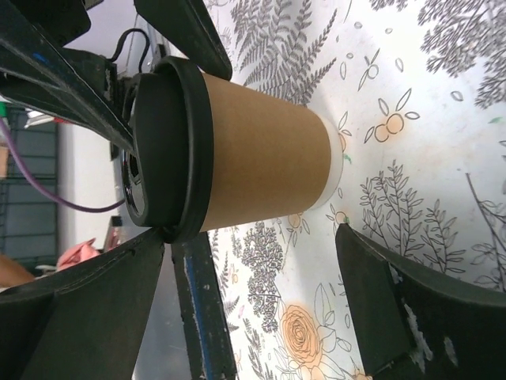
Increasing the gripper's distance from the lid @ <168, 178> requires a lateral move to the right.
Going from the lid @ <168, 178> to the takeout coffee cup @ <231, 154> in camera left/right, up/down and forward/back terms: 2.4 centimetres to the right, 1.0 centimetres up and 0.6 centimetres forward.
